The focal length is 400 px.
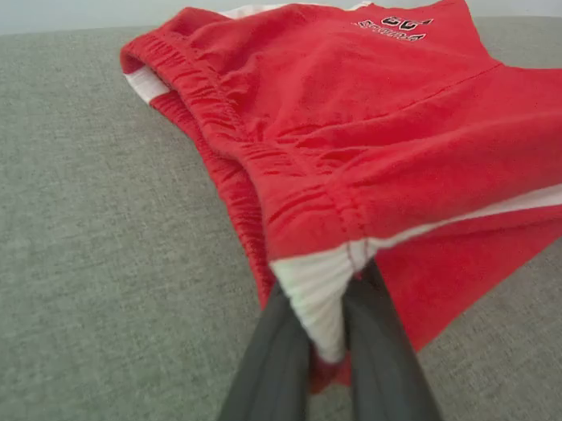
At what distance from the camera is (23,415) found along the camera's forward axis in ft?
0.436

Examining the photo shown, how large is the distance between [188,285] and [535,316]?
0.490 ft

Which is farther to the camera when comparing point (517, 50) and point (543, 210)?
point (517, 50)

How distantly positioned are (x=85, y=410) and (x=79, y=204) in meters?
0.086

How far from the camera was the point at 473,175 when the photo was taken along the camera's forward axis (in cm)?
14.7

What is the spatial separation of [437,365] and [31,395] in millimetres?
136

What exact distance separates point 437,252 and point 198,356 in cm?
9.7

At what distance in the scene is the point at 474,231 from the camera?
0.161 meters

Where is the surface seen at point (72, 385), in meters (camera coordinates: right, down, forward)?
(-0.065, 0.055, 0.139)

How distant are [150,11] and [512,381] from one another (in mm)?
463

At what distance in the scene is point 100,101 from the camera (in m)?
0.242

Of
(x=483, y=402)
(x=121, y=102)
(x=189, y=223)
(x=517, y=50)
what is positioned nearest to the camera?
(x=483, y=402)

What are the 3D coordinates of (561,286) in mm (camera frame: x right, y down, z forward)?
(135, 38, 175)

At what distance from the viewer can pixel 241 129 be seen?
182mm

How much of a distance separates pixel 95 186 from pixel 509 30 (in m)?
0.435

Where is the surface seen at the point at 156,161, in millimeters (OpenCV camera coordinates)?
(-61, -24, 206)

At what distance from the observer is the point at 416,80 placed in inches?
8.55

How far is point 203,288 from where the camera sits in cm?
16.1

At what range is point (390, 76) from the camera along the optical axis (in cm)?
21.6

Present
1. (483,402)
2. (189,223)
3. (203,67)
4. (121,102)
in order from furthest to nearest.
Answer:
(121,102) → (203,67) → (189,223) → (483,402)

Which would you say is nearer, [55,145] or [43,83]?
[55,145]

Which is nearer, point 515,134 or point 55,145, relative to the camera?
point 515,134

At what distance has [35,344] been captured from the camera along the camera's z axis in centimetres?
14.6
